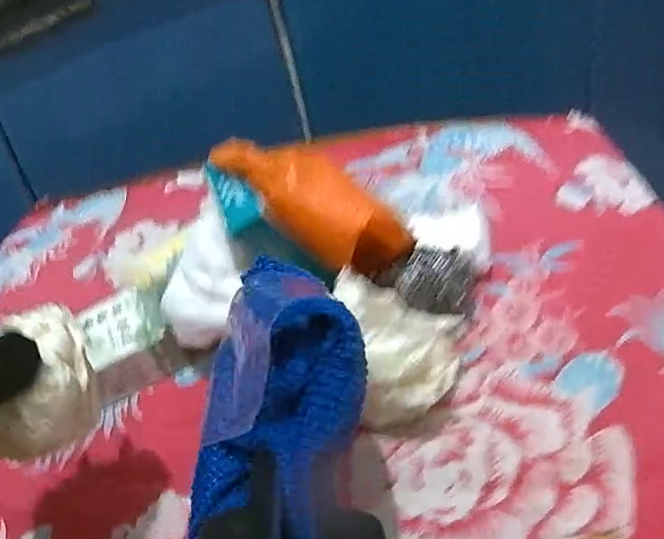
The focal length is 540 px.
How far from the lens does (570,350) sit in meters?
0.22

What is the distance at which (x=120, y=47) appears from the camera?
0.58 meters

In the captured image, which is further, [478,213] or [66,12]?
[66,12]

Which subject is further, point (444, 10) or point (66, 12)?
point (444, 10)

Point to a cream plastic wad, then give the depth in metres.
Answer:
(408,364), 0.183 metres

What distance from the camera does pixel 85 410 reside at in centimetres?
15.3

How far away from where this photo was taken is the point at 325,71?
668 mm

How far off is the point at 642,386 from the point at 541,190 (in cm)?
17.3

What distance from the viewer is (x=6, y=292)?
0.39 meters

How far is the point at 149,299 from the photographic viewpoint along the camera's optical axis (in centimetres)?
28.2

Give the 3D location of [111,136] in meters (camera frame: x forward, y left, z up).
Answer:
(0.638, 0.281, 0.179)

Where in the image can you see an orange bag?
(322, 212)

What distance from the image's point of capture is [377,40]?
0.66m

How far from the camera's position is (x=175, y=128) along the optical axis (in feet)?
2.16

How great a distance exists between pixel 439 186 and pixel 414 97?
398 millimetres

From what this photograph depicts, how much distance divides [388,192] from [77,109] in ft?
1.49

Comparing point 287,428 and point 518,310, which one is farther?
point 518,310

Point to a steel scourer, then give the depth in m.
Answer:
[430, 277], 0.230 m

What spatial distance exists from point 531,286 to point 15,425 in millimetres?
240

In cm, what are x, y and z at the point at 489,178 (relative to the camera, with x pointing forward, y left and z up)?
(36.2, -11.1, 6.6)

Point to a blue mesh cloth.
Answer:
[287, 381]
